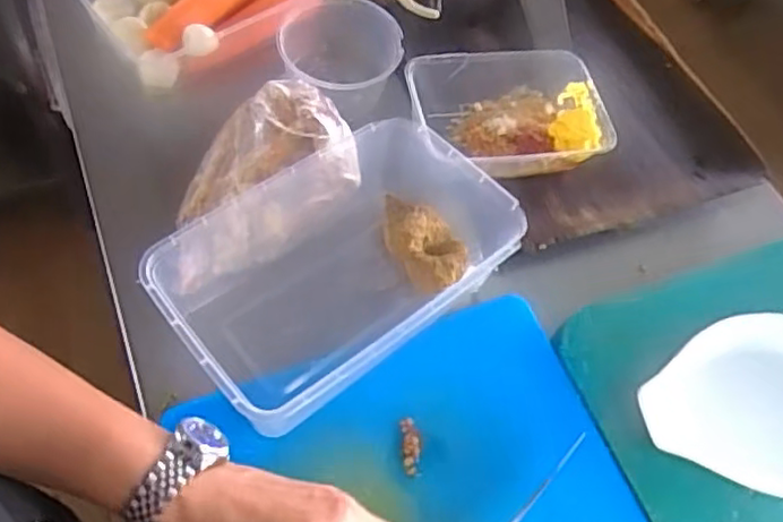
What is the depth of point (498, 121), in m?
0.63
